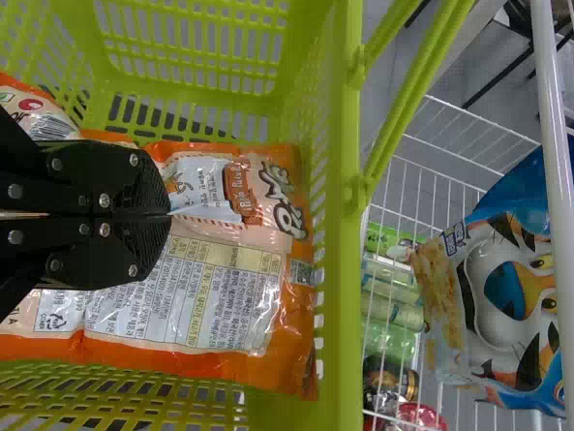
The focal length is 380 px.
Prompt: What is the distance between the camera and the surface at (x=475, y=318) (meters)? Return JSON.
Response: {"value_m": 0.369}

Prompt: Let me know how far beyond the surface at (x=73, y=169) the surface at (x=507, y=329) sits along the viewing direction. (Unit: meters) Return JSON.
Response: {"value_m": 0.222}

Prompt: Given the surface at (x=373, y=400) and the surface at (x=101, y=259), return the one farther from the camera. Return JSON.
Response: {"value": "surface at (x=373, y=400)"}

